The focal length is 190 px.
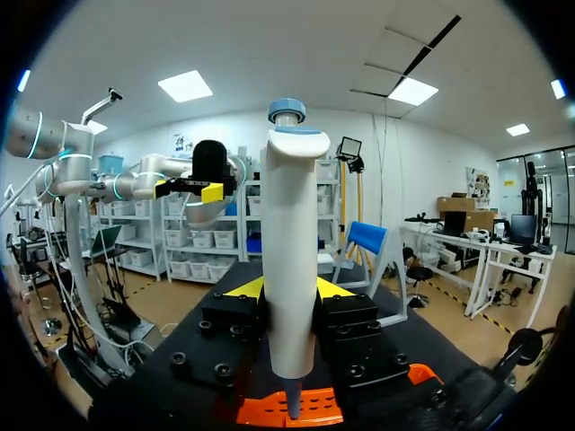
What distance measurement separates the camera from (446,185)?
276.8cm

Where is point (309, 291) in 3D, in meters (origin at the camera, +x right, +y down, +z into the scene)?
(0.008, 0.036, 0.078)

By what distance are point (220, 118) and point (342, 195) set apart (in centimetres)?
228.6

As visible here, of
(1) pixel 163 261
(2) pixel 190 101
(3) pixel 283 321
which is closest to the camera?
(3) pixel 283 321

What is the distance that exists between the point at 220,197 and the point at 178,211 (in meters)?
2.42

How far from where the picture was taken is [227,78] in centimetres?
180.9

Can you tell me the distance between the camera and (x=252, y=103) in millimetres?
2527

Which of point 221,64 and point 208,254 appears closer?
point 221,64

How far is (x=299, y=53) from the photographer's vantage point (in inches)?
56.60

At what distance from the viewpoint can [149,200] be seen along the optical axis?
2.21 meters

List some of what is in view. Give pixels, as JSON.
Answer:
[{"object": "pipette", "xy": [292, 270]}, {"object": "orange tray", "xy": [261, 412]}]

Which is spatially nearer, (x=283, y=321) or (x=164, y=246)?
(x=283, y=321)

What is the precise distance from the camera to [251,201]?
2213 millimetres

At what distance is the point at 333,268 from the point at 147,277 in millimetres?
2908

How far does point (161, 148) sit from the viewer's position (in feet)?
8.80

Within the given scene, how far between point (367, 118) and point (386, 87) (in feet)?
2.71

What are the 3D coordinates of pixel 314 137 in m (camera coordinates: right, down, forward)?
(0.009, -0.028, 0.068)

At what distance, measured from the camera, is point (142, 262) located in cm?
230.6
